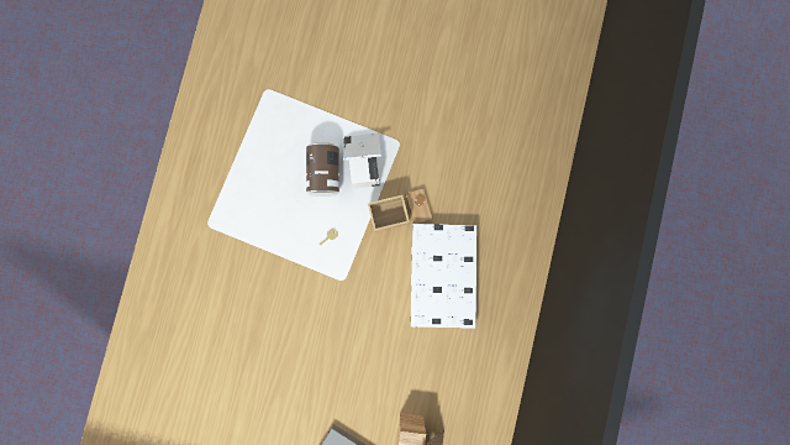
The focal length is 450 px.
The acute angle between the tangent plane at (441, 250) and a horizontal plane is 0°.
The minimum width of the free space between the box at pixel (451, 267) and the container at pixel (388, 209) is 0.009 metres.
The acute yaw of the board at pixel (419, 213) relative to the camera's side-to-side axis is 74°.
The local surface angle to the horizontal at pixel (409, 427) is 89°.
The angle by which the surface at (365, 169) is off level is 0°.
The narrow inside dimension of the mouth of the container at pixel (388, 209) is 0.054 metres.
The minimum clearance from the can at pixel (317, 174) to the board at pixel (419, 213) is 0.151 metres.
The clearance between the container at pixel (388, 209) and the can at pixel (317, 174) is 0.070 metres.
